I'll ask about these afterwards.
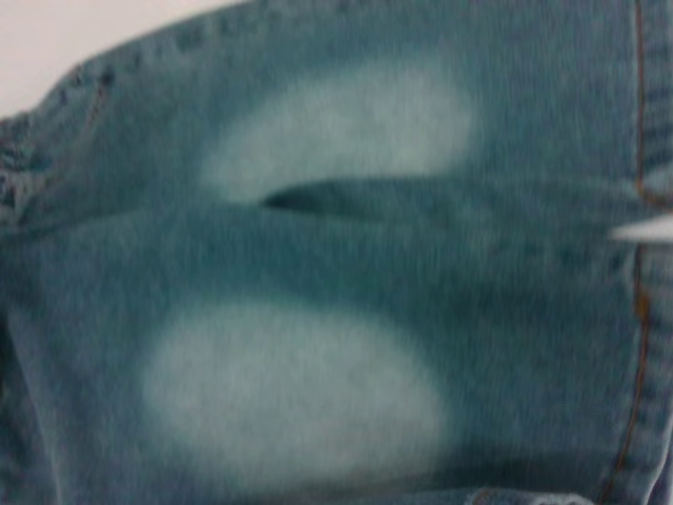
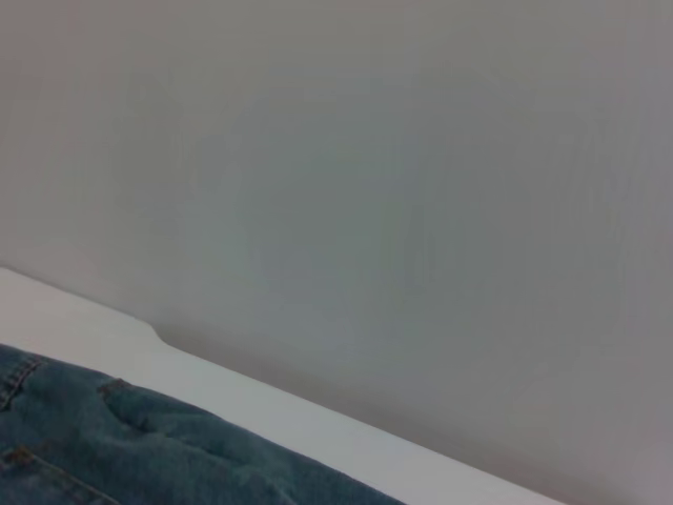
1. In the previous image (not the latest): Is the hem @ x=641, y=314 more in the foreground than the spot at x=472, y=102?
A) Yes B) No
A
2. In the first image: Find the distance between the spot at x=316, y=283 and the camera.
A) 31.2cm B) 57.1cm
A
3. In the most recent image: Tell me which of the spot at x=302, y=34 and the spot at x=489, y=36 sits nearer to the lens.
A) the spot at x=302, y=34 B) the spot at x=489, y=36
B
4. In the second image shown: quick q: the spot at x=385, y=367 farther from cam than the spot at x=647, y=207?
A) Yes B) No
A
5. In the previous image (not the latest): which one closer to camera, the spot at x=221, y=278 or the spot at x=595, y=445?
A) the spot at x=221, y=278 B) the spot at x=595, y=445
B
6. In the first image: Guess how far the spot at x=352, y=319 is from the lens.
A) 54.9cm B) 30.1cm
B
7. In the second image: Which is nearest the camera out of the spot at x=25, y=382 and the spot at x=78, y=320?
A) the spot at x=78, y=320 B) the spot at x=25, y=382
B
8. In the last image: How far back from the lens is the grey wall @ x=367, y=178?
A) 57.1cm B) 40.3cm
B
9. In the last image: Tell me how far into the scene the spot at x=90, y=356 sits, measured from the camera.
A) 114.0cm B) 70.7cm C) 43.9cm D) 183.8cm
C
